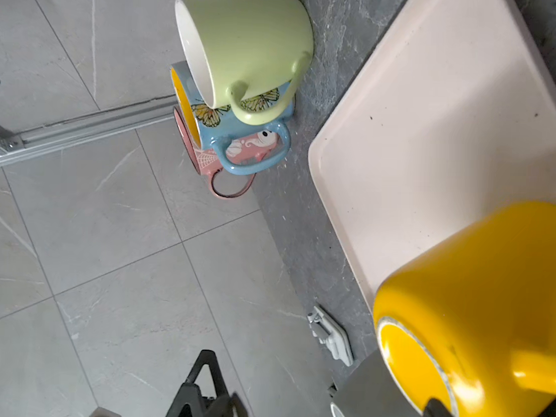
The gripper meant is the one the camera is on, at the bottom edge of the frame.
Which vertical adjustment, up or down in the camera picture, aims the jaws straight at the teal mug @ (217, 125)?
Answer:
up
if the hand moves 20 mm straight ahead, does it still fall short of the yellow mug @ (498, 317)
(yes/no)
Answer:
yes
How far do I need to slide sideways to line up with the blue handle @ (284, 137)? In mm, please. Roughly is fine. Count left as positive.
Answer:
+46
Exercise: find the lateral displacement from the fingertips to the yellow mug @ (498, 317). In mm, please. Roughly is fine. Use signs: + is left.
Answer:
-65
